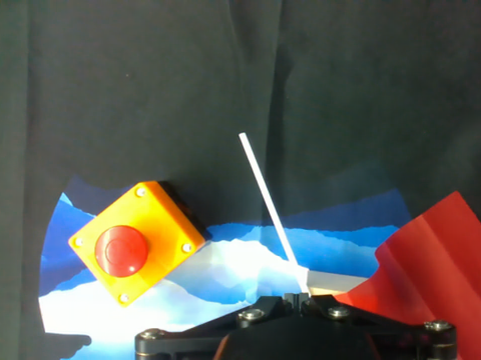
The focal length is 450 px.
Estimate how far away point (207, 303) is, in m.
0.427
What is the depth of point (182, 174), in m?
0.424
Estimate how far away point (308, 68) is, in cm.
42.0
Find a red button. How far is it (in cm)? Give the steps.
Pixel: (122, 245)
Opposite edges: (95, 252), (147, 252)
Size in the image = 147 - 95 = 52 px
Physical size ≈ 3.8 cm
Distance from the camera = focal length * physical size / size in the image = 450 * 3.8 / 52 = 32.9 cm
